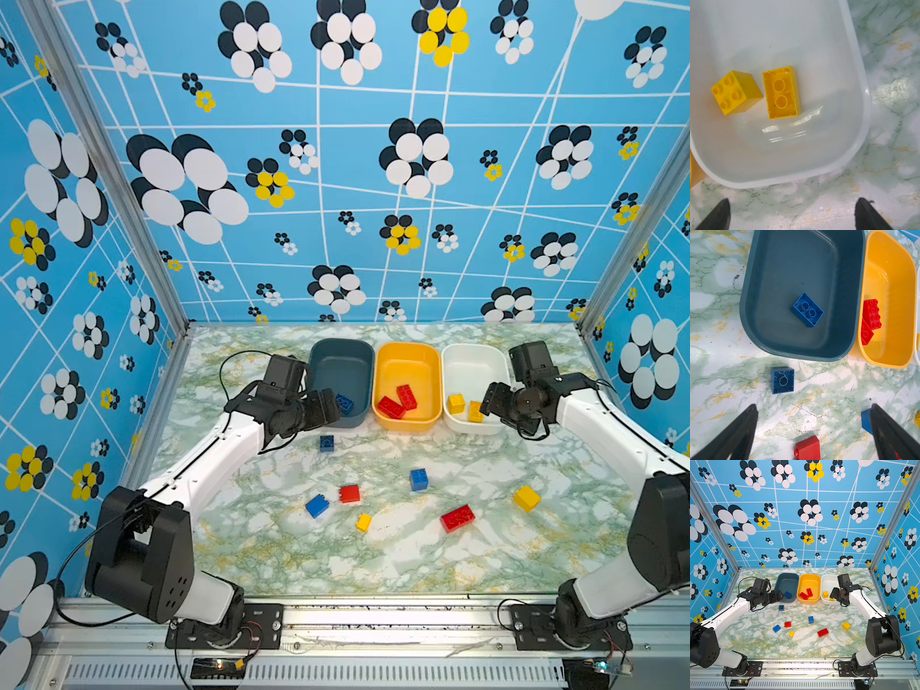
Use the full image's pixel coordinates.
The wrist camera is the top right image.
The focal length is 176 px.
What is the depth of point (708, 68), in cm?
20.5
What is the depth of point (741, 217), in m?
0.23
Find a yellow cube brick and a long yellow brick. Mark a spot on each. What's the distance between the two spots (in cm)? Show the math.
Yellow cube brick: pixel (736, 92), depth: about 17.2 cm
Long yellow brick: pixel (780, 92), depth: about 18.3 cm
Difference across the image: about 4.3 cm
Depth difference = 18.3 - 17.2 = 1.1 cm
Distance = sqrt(difference across the image^2 + depth difference^2) = sqrt(4.3^2 + 1.1^2) = 4.4 cm
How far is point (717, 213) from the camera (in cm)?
7.9
